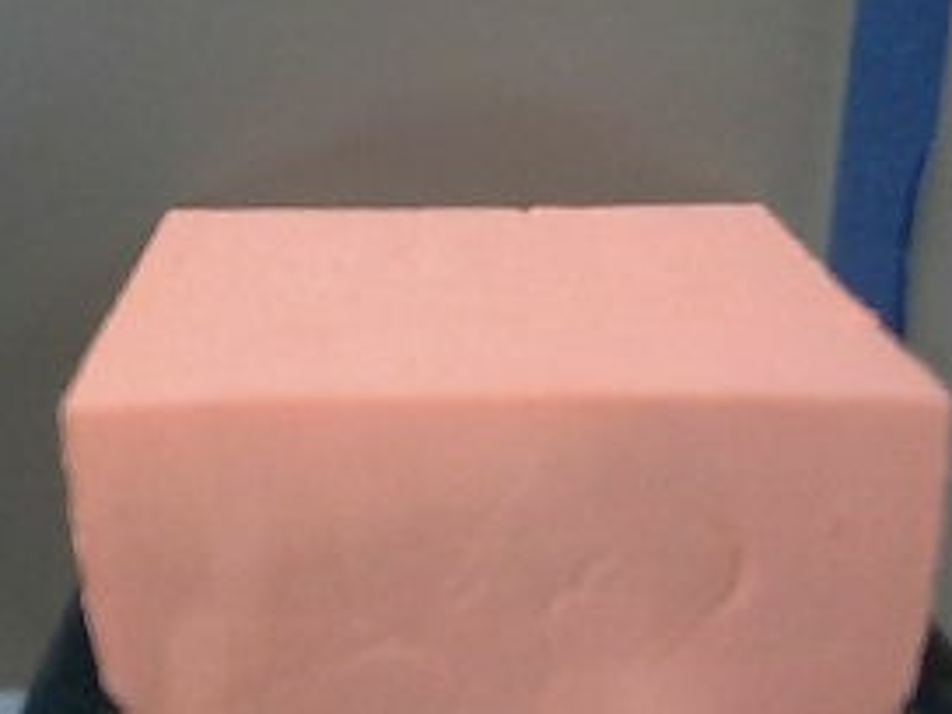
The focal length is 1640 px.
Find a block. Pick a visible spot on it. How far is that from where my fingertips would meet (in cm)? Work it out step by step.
Where the fingertips would meet: pixel (479, 609), depth ~ 15.9 cm
Block: pixel (509, 533), depth ~ 11.3 cm
Ahead = object depth - fingertip depth = 11.3 - 15.9 = -4.6 cm
Right of the fingertips ~ -0.1 cm
Down from the fingertips ~ -1.6 cm
Total distance = sqrt(ahead**2 + right**2 + down**2) = sqrt((-4.6)**2 + (-0.1)**2 + (-1.6)**2) = 4.9 cm
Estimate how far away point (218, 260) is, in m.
0.152
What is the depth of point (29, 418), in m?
0.180
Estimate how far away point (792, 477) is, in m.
0.112
